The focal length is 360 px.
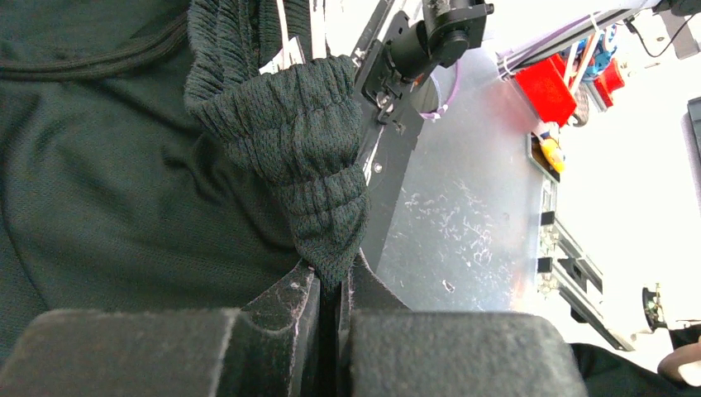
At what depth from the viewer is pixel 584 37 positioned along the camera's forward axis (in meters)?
0.684

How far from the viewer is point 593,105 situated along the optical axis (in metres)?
1.187

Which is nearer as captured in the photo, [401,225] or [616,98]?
[401,225]

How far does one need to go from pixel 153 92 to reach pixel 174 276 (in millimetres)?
154

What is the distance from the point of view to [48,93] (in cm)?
25.4

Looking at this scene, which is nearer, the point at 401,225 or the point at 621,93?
the point at 401,225

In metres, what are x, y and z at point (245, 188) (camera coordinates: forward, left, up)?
(0.310, 0.094, 0.013)

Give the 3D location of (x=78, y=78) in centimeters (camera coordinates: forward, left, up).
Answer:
(26.6, 20.7, 9.3)

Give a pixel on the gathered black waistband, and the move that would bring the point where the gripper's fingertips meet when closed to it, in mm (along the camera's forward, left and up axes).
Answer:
(307, 149), offset (-48, 6, 34)

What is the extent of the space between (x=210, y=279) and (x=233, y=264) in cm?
2.2

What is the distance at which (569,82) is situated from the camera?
0.864m

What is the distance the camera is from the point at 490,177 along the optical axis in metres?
0.654

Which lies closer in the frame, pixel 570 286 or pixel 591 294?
pixel 570 286

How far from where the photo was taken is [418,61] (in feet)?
1.609

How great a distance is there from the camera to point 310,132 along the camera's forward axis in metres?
0.100

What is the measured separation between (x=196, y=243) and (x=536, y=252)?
0.651m

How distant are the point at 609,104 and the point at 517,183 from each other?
87.4 cm

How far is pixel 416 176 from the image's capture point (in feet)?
1.673
